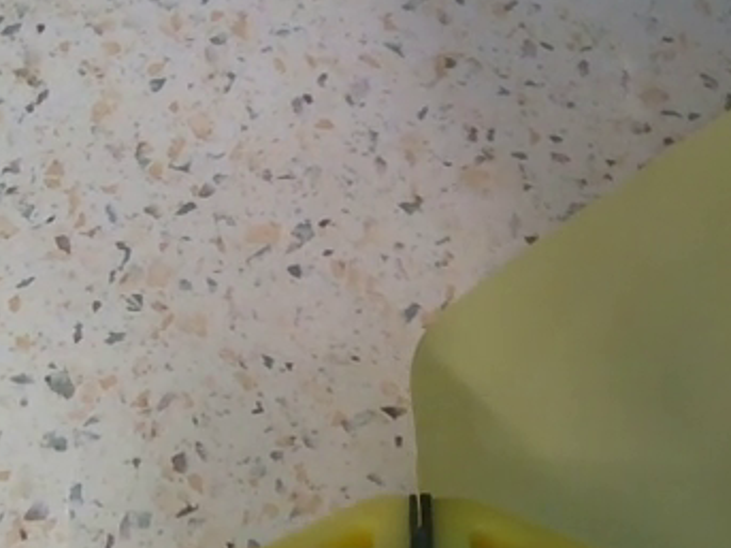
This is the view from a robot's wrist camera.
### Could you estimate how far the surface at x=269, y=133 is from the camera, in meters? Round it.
0.13 m

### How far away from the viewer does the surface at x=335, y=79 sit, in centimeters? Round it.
14 cm

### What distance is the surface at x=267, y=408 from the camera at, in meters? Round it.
0.13 m

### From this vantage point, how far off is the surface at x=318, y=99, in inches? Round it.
5 in

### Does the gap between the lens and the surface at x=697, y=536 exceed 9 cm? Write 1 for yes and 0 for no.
1

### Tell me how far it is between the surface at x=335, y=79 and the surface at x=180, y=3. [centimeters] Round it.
3 cm

